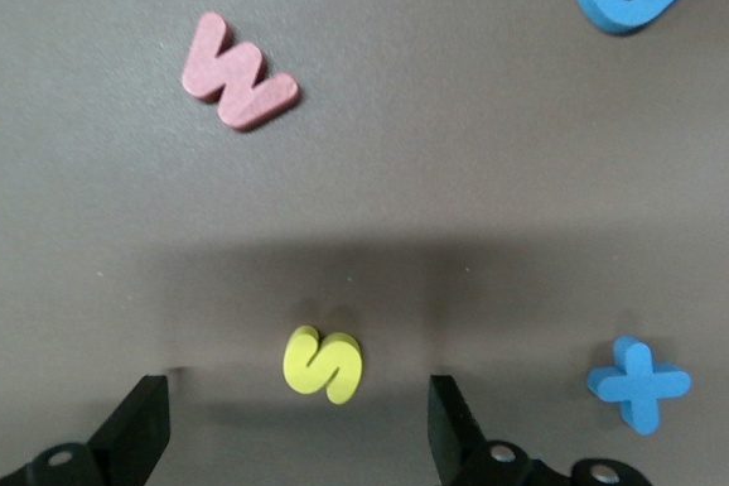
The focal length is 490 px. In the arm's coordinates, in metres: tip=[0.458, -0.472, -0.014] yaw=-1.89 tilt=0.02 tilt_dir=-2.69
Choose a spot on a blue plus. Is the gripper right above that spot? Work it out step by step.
Blue plus: pixel (637, 381)
Spot straight below the gripper: (298, 389)
Gap right in the image ≈ 0.108 m
Gap up in the image ≈ 0.006 m
Image right, in the arm's axes = (cos(yaw), sin(yaw)) = (cos(-1.89), sin(-1.89)) = (-0.314, -0.949)
Image up, in the arm's axes = (-sin(yaw), cos(yaw)) = (0.949, -0.314)
Move = gap right * image right + gap up * image up = 0.108 * (-0.314, -0.949) + 0.006 * (0.949, -0.314) = (-0.028, -0.104) m
Target = tip + move = (0.458, -0.472) + (-0.028, -0.104) = (0.430, -0.576) m
Distance to move = sqrt((-0.028)^2 + (-0.104)^2) = 0.108 m
Lined up (within 0.02 m)? 0.108 >= 0.02, so no
